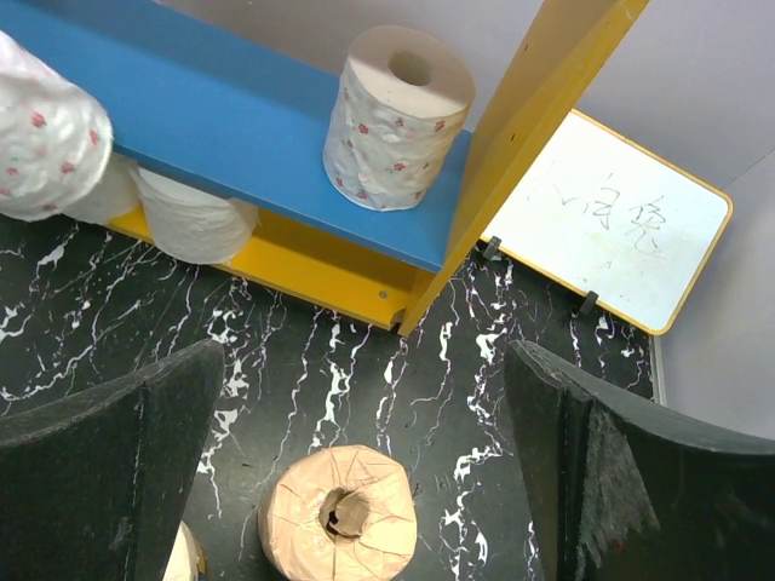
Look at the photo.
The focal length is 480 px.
Q: Under 17 centimeters from my fingertips to the blue board @ (222, 114)?
A) No B) Yes
A: A)
Q: The gripper tips — how far from the white roll @ (407, 91)?
A) 26.8 centimeters B) 16.7 centimeters
A: A)
